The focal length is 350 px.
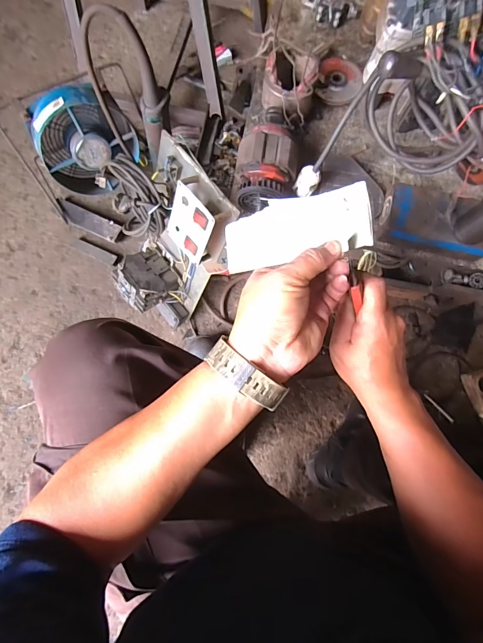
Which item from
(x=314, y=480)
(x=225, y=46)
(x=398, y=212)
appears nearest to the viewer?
(x=398, y=212)

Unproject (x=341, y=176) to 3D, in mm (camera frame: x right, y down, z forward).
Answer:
(163, -237, 562)

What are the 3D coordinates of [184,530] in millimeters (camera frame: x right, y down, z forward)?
(-62, 225, 372)

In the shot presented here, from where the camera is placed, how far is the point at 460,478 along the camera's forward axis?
0.32 metres

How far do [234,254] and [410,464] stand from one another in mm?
269

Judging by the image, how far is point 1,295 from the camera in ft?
2.72

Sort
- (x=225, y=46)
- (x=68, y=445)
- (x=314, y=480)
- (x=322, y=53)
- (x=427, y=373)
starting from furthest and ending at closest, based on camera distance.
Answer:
(x=225, y=46) > (x=427, y=373) > (x=314, y=480) > (x=322, y=53) > (x=68, y=445)

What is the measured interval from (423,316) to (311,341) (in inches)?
26.61

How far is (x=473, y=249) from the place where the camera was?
0.52 metres

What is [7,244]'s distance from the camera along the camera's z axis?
2.789 feet

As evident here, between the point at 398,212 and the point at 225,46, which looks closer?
the point at 398,212

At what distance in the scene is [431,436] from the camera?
13.35 inches

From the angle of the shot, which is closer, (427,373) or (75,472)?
(75,472)

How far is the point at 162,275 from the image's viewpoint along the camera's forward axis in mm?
712

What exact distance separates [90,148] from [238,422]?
699mm

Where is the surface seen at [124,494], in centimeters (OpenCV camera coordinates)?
(-9.0, 13.4, 26.7)

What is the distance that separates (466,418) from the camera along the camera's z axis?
812 millimetres

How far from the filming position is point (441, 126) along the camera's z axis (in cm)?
51.2

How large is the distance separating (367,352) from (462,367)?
632 mm

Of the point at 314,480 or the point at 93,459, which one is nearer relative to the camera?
the point at 93,459

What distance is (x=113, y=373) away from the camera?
0.33 m

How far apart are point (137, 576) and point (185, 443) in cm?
17.9

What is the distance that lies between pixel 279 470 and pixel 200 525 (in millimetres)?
433
